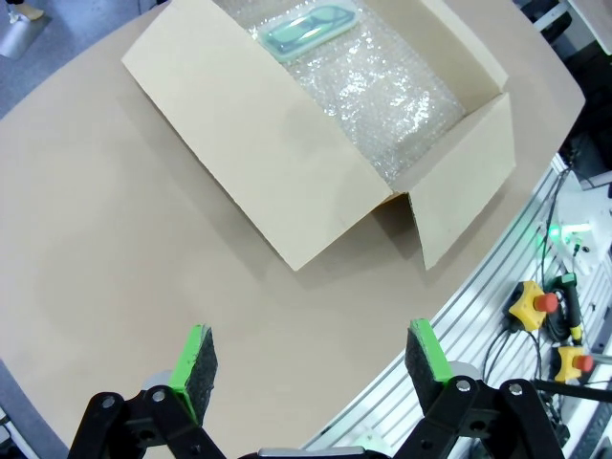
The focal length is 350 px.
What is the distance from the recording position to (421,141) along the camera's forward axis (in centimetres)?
44.6

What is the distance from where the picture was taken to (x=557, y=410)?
0.606 m

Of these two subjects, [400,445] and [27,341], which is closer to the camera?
[27,341]

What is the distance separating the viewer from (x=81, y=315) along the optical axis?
1.095 feet

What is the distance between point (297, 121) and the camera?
33.0 cm

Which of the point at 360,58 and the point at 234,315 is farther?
the point at 360,58

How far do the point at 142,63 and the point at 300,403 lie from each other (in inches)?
17.39

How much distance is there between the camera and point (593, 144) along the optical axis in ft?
5.942

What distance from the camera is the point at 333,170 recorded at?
0.334 m

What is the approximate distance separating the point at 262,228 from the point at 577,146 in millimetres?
2361

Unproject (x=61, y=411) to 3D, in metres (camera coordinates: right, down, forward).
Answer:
(-0.296, 0.215, 0.307)

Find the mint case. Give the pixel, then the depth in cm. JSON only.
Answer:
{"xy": [308, 29], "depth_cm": 41.6}

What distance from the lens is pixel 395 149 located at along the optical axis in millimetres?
437

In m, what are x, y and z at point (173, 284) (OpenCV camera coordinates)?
(-0.146, 0.055, 0.365)

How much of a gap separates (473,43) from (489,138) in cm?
16.6

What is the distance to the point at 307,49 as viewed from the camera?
42.1cm

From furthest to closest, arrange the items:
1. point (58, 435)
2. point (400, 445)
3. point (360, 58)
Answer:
point (400, 445) → point (360, 58) → point (58, 435)

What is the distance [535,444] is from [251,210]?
322 mm
